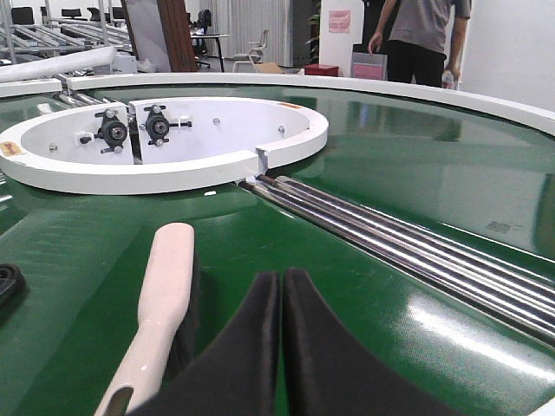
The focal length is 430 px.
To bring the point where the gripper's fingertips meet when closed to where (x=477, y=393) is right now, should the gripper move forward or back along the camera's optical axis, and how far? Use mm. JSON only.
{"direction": "forward", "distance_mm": 184}

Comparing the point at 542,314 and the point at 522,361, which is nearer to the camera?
the point at 522,361

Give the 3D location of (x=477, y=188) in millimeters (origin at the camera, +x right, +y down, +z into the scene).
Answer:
(310, -8, 673)

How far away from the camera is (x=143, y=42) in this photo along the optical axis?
217.9 cm

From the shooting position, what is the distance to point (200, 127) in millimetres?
1152

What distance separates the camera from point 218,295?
412 mm

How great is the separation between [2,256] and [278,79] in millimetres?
1327

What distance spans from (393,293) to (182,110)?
869mm

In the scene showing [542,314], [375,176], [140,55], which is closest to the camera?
[542,314]

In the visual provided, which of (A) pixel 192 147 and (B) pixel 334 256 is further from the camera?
(A) pixel 192 147

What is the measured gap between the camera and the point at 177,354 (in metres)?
0.305

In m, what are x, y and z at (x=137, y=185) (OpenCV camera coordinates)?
(-0.202, -0.012, 0.615)

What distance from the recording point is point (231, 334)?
84 millimetres

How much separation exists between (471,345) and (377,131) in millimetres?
709

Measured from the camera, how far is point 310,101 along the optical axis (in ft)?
4.402

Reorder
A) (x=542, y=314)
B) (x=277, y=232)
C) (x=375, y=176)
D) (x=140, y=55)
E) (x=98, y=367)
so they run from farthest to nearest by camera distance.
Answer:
(x=140, y=55) → (x=375, y=176) → (x=277, y=232) → (x=542, y=314) → (x=98, y=367)

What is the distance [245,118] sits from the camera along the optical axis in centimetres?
113.0

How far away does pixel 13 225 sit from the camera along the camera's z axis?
0.540 m

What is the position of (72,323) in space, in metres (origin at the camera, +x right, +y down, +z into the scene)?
(-0.178, 0.113, 0.373)

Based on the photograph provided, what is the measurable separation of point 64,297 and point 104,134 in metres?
0.685

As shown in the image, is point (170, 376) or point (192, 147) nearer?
point (170, 376)

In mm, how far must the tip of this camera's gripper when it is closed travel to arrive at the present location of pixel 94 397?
248

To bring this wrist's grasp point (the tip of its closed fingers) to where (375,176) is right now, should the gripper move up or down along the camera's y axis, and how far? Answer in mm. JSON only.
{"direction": "up", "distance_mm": 59}

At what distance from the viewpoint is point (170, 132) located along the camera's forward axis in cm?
113.2

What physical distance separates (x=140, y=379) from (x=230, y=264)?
0.808ft

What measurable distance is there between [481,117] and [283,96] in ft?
1.987

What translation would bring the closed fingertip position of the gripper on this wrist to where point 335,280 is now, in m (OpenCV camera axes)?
(0.057, 0.058, 0.313)
